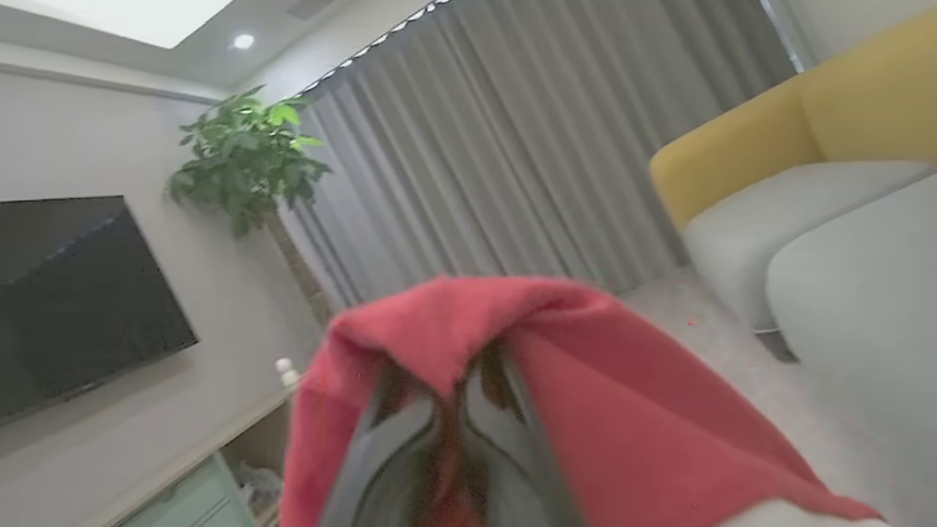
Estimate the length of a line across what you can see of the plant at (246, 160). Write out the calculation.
Physical size ≈ 72.9 cm
Opposite edges: (174, 200), (299, 132)
Size in pixels = √((299 − 174)² + (200 − 132)²) = 142 px
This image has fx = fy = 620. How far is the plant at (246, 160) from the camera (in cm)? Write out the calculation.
Distance from the camera = focal length × physical size / size in pixels = 620 × 72.9 / 142 = 318.3 cm
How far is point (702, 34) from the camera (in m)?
3.305
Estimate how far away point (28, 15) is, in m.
2.402
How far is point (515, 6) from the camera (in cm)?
352.2
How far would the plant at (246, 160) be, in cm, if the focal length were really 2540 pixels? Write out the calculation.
Distance from the camera = focal length × physical size / size in pixels = 2540 × 72.9 / 142 = 1304.0 cm
